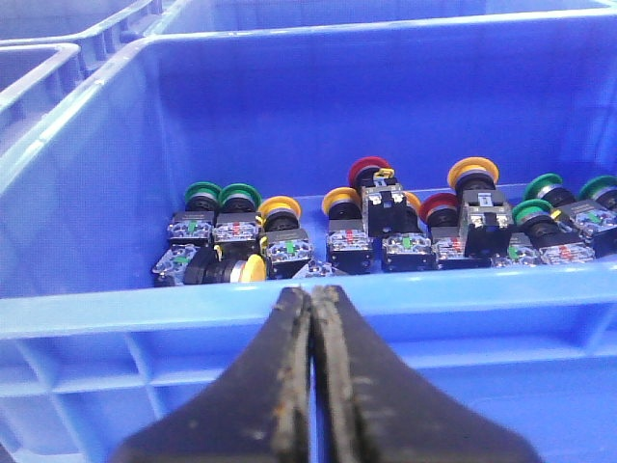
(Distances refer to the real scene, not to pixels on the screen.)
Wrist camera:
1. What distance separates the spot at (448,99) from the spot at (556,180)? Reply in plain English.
About 4.6 inches.
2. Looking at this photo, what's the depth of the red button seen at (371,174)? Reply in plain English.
It's about 15.7 inches away.
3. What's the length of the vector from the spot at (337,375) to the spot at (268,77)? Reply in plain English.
Roughly 14.0 inches in a straight line.
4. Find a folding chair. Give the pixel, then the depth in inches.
I don't see any folding chair in this image.
